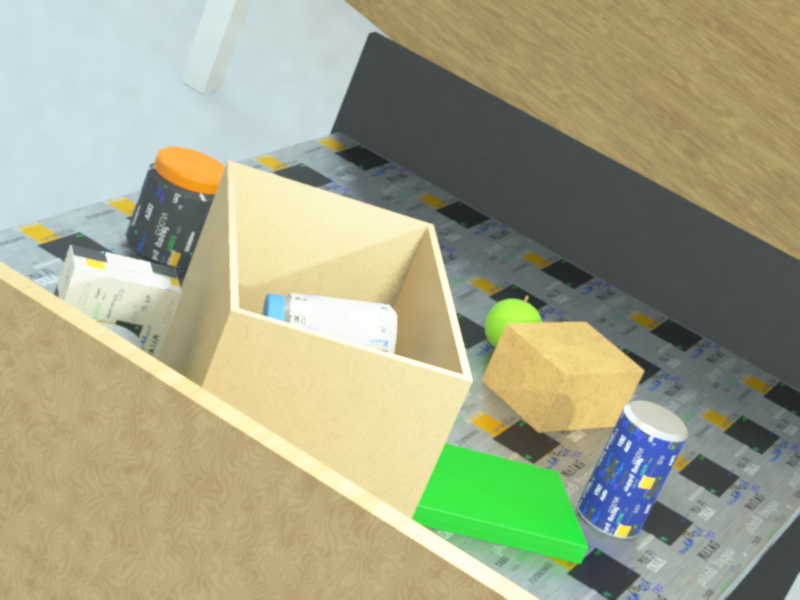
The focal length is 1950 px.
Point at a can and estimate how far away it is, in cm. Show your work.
Pixel: (632, 469)
Edge pixels: (601, 531), (662, 407)
Apparent span = √((662 − 601)² + (531 − 407)²) = 138 px
Real span ≈ 13.2 cm
Depth = focal length × real span ÷ apparent span = 1950 × 13.2 ÷ 138 = 186.5 cm
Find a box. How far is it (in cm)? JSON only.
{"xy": [561, 375], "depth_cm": 199.7}
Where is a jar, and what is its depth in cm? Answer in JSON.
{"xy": [174, 206], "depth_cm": 200.8}
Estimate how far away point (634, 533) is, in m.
1.884
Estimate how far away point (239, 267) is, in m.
1.802
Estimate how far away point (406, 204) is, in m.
2.461
